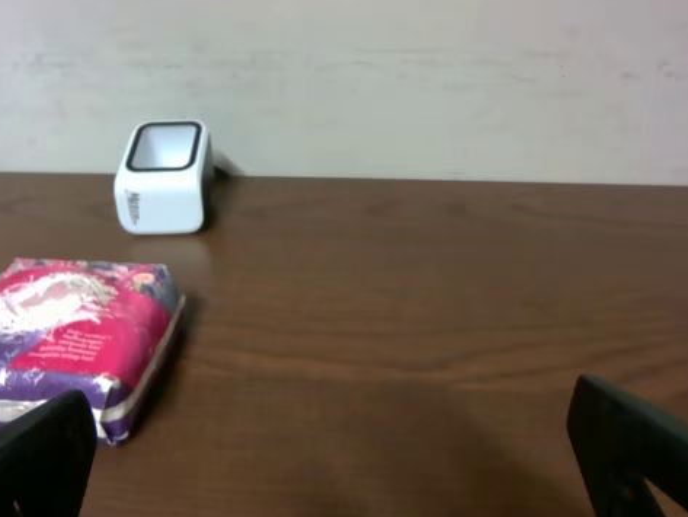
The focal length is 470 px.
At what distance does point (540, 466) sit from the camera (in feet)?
0.878

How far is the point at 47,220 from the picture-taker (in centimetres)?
50.9

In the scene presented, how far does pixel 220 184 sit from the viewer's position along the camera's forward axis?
0.595 meters

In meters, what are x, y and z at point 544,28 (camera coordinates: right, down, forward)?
(0.213, -0.244, 0.506)

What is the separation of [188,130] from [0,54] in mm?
274

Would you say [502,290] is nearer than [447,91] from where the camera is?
Yes

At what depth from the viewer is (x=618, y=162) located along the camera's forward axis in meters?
0.581

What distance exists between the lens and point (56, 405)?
3.25 inches

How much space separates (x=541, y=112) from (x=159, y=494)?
21.07 inches

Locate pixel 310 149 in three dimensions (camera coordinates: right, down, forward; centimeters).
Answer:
(-4.3, -13.7, 59.2)

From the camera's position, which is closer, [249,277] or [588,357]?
[588,357]

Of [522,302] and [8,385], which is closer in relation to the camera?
[8,385]

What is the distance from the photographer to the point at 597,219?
517 mm

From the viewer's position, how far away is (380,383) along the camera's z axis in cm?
31.8

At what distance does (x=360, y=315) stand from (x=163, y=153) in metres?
0.282

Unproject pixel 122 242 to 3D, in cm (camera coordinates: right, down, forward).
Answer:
(-22.6, -1.6, 47.0)

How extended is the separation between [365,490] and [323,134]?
16.92 inches

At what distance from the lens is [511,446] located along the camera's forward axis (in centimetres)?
27.8

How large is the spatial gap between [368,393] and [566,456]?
0.390 ft

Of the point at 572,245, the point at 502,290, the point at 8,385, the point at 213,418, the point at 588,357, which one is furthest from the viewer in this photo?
the point at 572,245

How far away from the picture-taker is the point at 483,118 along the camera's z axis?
22.03 inches

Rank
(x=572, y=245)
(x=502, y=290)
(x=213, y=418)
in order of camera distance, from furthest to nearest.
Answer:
(x=572, y=245) > (x=502, y=290) > (x=213, y=418)

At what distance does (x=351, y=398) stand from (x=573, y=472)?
13.2 centimetres
